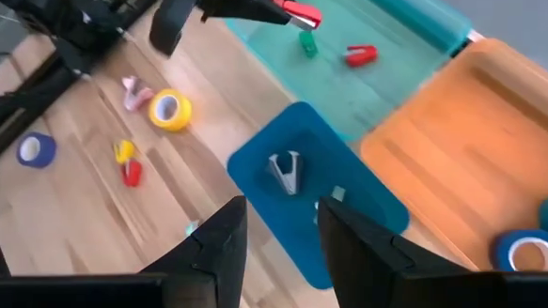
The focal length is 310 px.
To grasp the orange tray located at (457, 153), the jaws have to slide right.
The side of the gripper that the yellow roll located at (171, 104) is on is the left.
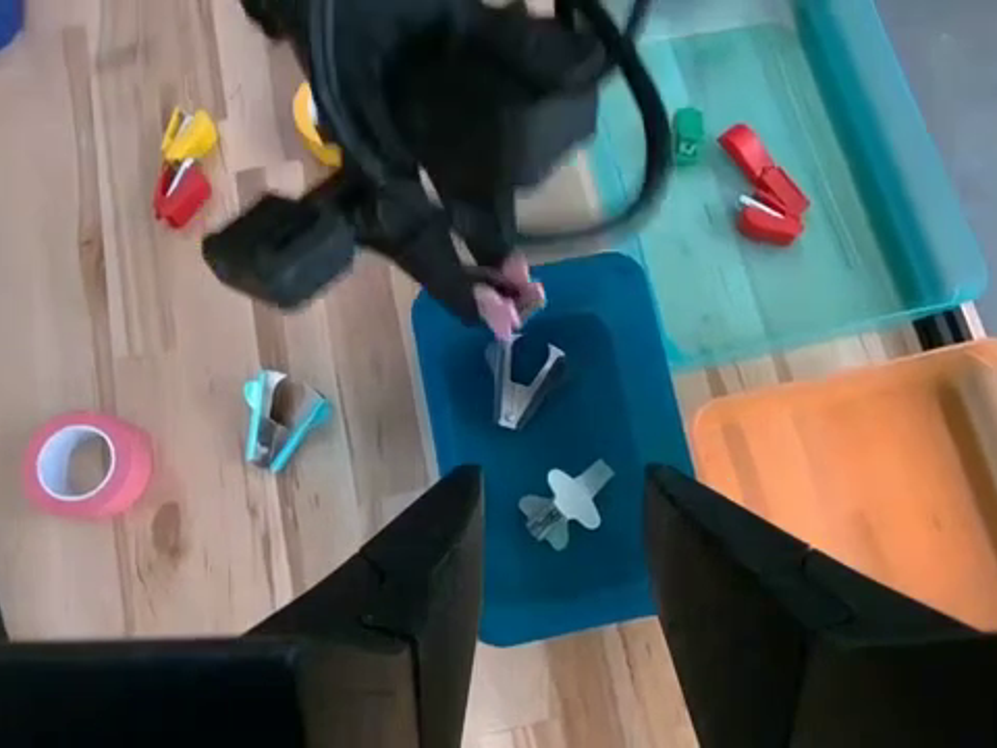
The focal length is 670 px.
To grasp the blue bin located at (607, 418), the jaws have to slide right.
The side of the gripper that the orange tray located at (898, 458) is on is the right.
